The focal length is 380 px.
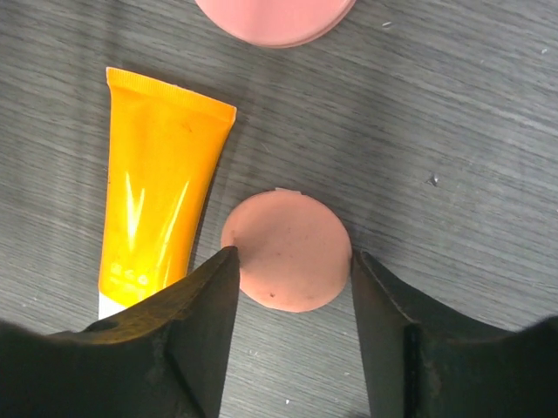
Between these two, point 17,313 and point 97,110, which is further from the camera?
point 17,313

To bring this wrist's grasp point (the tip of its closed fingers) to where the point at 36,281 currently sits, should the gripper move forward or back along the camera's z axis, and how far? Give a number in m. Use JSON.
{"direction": "forward", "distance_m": 0.041}

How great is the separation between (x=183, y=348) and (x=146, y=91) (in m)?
0.090

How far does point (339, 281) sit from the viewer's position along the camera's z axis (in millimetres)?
147

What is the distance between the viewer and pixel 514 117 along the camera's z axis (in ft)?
0.386

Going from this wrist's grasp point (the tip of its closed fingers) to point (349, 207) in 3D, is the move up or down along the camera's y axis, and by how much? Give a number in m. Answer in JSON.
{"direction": "up", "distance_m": 0.020}

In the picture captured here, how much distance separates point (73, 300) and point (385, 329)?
163 millimetres

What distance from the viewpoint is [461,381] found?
0.166 feet

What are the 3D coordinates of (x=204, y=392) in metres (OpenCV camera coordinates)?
(-0.018, 0.046, 0.094)

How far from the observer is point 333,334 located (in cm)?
16.5

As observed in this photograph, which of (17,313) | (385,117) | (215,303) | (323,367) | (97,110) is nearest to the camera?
(215,303)

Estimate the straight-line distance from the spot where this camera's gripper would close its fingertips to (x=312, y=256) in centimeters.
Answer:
0.9

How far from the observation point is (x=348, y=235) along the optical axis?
14.3cm

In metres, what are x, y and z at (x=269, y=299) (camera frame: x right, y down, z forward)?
(-0.003, 0.037, 0.154)

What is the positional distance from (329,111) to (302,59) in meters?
0.019

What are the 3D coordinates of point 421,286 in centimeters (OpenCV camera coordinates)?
(5.7, 3.1, 14.7)

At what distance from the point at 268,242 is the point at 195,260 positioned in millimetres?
39

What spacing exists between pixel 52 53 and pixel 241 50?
72 mm

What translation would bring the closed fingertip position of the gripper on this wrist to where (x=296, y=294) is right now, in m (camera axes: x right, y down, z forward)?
(0.001, 0.015, 0.002)

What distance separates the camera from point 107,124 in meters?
0.149

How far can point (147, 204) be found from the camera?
5.57 inches

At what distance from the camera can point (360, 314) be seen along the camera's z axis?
0.398 feet

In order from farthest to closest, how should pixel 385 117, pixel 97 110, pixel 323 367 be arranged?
1. pixel 323 367
2. pixel 97 110
3. pixel 385 117

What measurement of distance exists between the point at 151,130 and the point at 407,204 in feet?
0.312

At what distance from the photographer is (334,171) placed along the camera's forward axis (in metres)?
0.137
